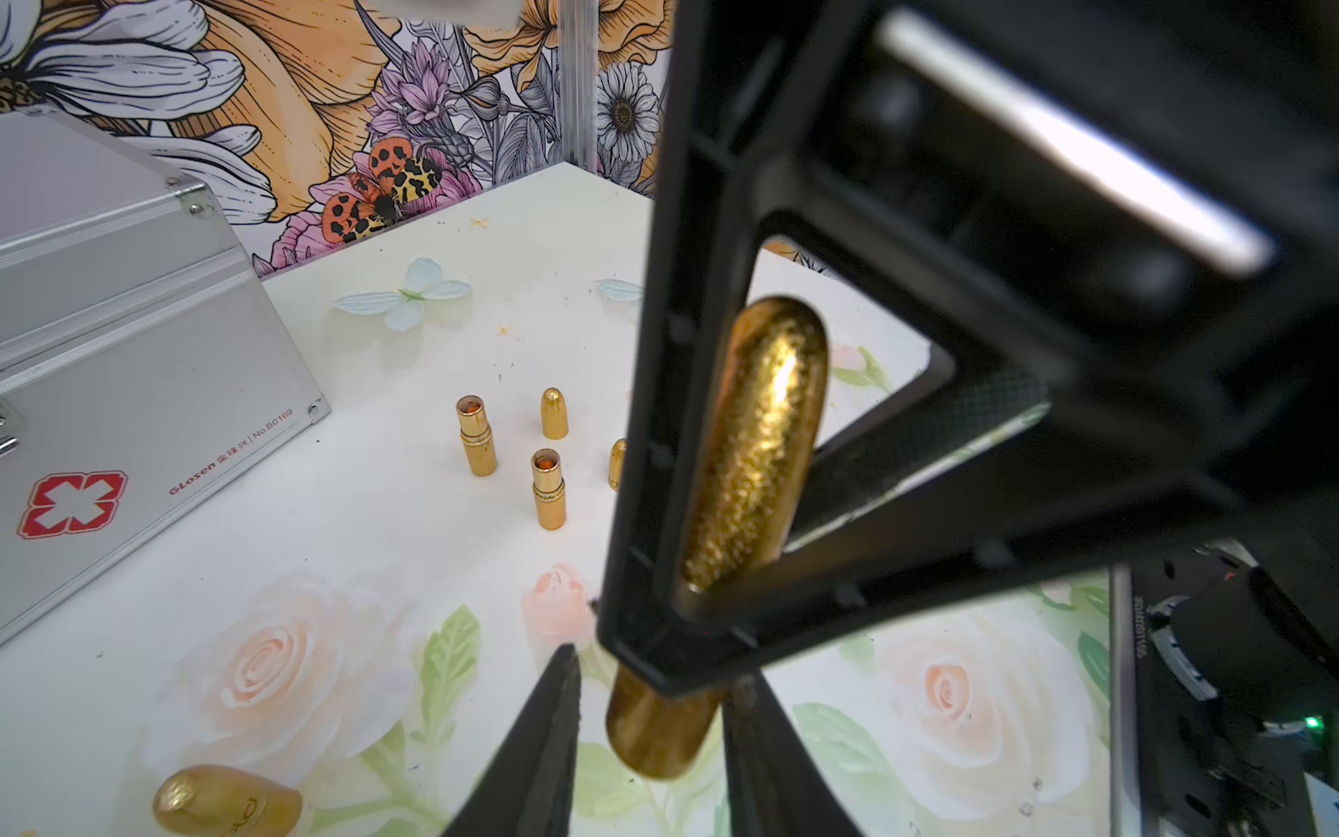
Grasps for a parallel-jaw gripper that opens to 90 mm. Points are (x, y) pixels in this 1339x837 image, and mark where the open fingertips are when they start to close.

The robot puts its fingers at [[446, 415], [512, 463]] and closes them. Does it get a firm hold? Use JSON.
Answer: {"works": true}

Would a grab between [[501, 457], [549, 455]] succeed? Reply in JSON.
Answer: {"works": false, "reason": "misses"}

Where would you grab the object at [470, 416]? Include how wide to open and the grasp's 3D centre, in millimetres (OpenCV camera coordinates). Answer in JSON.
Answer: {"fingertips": [[446, 448], [508, 430]], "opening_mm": 41, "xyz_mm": [-121, 22, 320]}

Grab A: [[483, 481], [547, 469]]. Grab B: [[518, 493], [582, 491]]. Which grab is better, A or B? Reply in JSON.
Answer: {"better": "B", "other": "finger_hits_object"}

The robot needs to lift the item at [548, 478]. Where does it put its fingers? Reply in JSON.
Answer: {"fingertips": [[517, 499], [582, 488]]}

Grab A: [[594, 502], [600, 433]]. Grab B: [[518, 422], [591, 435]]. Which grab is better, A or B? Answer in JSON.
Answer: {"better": "B", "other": "misses"}

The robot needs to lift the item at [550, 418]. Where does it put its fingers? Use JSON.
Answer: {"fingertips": [[536, 400], [577, 448]]}

